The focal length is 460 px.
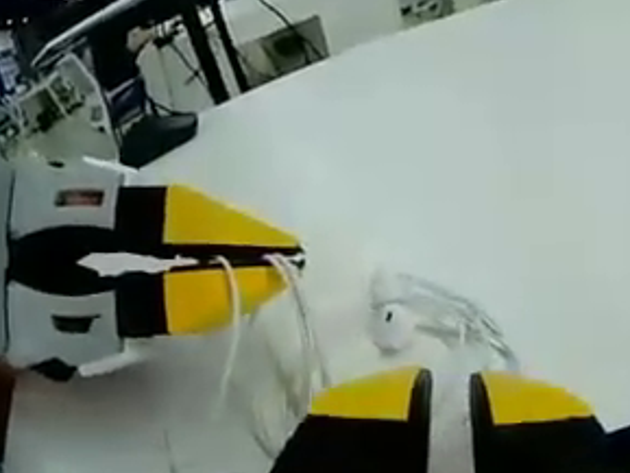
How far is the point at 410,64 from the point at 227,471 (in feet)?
1.600

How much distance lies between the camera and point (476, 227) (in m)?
0.241

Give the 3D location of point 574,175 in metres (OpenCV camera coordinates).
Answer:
(0.154, -0.035, 0.243)

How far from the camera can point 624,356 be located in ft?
0.474

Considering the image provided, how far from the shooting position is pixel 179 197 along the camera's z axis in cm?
18.2

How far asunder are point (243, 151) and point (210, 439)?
322mm

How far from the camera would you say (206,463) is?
0.609ft

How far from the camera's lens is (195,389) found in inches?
8.76

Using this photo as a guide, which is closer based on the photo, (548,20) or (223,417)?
(223,417)

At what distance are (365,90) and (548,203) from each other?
30.6cm

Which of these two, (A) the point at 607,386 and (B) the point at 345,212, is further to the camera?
(B) the point at 345,212

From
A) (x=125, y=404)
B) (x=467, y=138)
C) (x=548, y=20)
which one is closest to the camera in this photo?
(x=125, y=404)

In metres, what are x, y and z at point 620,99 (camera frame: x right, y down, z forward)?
(0.237, -0.107, 0.293)

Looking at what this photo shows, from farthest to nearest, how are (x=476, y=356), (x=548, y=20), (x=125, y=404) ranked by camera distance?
(x=548, y=20)
(x=125, y=404)
(x=476, y=356)

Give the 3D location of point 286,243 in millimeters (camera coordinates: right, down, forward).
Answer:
(-11, 3, 185)

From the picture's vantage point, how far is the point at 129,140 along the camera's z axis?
0.576 meters

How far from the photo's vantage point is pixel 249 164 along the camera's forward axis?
43.1 cm

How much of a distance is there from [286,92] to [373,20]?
1855 millimetres

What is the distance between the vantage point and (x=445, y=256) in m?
0.233

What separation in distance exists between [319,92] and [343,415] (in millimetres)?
491

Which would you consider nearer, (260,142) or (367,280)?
(367,280)

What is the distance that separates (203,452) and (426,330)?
0.118 meters

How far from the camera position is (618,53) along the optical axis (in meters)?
0.366
